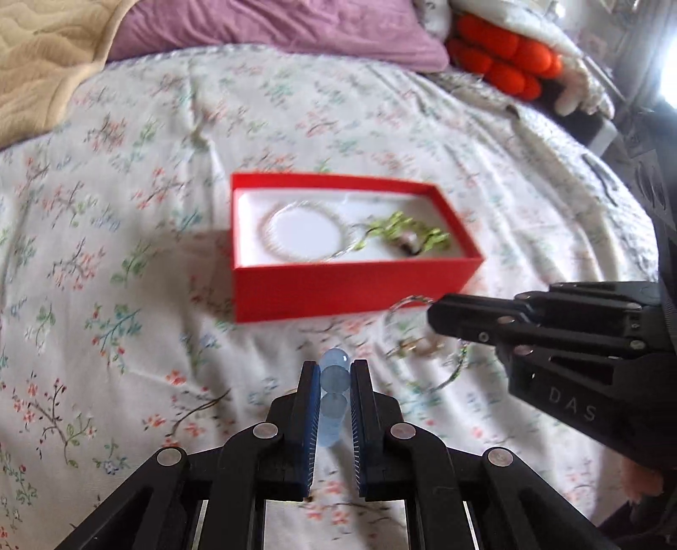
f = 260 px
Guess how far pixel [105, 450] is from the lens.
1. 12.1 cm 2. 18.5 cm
1
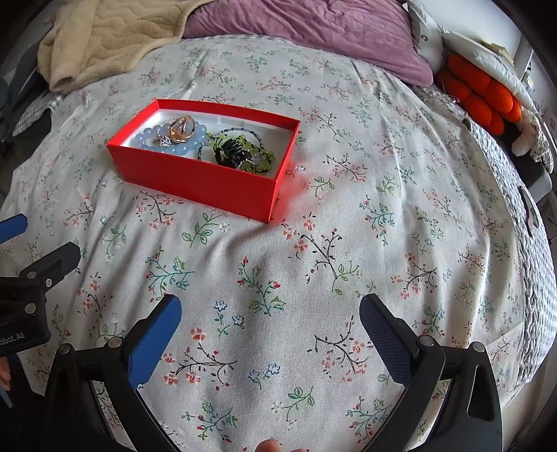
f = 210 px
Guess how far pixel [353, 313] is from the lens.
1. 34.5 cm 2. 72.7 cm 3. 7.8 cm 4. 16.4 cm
4
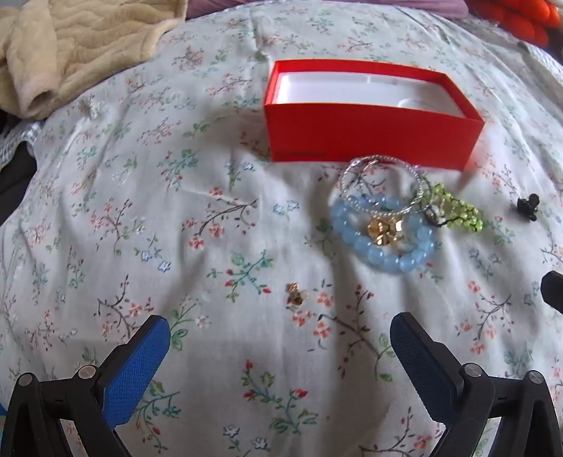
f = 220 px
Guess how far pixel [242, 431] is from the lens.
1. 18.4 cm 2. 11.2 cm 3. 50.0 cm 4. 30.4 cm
2
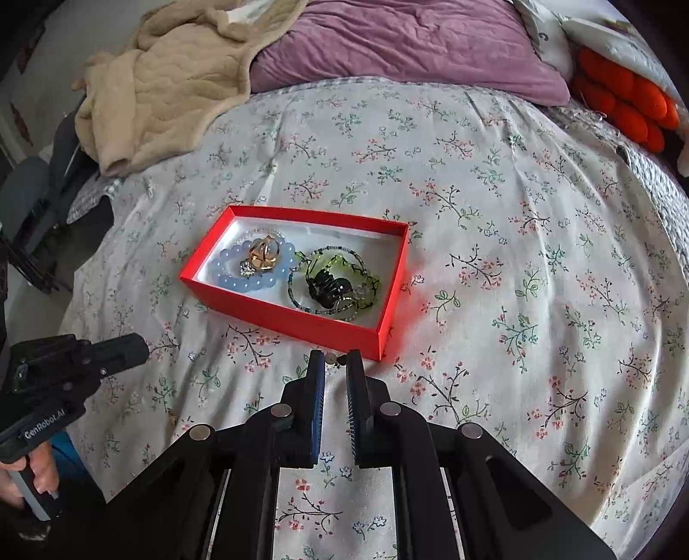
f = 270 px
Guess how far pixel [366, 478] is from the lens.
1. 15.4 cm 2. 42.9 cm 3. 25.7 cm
1
